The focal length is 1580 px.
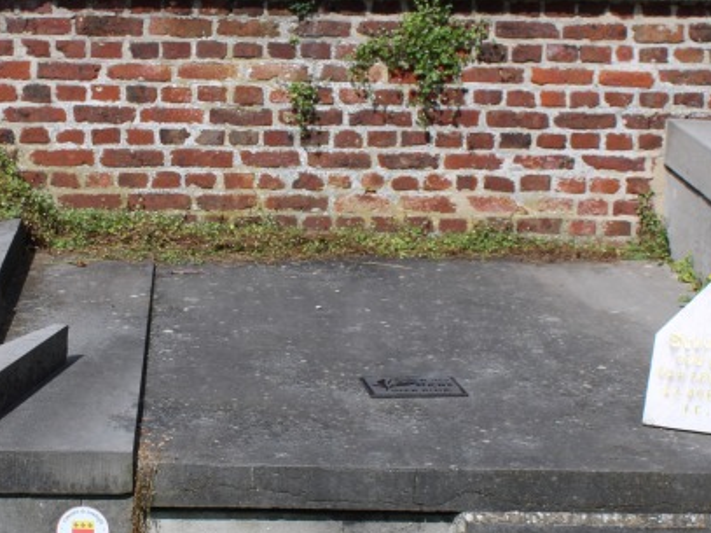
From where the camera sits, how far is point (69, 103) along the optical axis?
6741 mm

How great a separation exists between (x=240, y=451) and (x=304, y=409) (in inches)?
18.1

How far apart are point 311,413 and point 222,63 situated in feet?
8.40

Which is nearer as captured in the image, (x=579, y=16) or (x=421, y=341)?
(x=421, y=341)

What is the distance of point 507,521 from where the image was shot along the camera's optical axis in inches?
164

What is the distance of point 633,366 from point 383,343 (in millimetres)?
827

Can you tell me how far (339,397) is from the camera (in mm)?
4797

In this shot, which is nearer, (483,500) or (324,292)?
(483,500)

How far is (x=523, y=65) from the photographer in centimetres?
689

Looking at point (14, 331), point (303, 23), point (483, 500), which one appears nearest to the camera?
point (483, 500)

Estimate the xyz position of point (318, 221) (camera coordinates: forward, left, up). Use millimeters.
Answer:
(6919, 161, 197)

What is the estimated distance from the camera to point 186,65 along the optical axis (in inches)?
267

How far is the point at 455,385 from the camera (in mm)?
4940

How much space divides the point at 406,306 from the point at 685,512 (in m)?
1.91

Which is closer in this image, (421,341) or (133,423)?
(133,423)

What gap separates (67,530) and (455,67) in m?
3.35

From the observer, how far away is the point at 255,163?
6.87m

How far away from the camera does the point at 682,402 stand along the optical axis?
4.58 m

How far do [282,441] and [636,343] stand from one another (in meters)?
1.71

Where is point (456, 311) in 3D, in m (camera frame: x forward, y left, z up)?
(5.89, -0.37, -0.17)

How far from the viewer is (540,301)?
6108 millimetres

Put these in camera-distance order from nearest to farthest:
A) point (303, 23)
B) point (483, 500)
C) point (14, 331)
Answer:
point (483, 500) → point (14, 331) → point (303, 23)

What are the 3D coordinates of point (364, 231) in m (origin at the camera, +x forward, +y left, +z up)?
(6.92, -0.03, 0.15)
